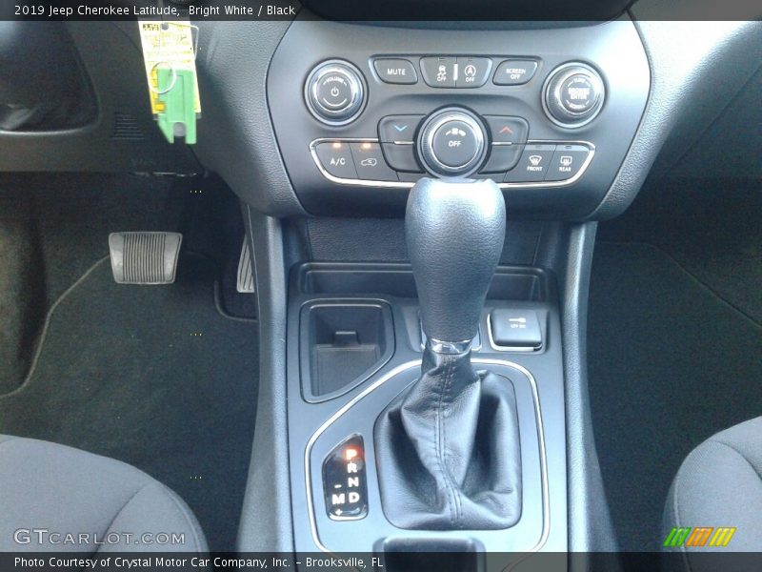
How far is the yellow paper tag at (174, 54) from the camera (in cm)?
80.6
